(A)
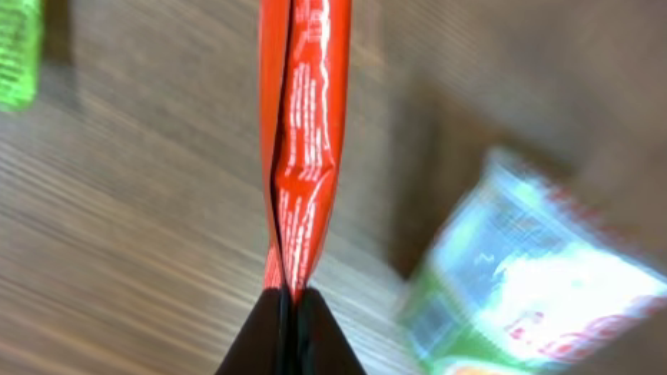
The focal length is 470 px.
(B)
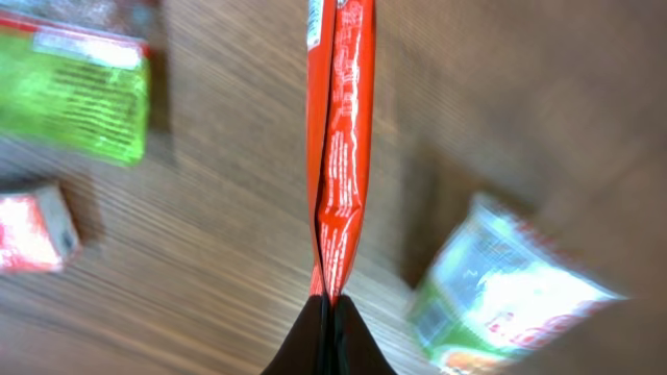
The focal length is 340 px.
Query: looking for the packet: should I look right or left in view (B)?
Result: right
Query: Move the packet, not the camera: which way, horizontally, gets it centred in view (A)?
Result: left
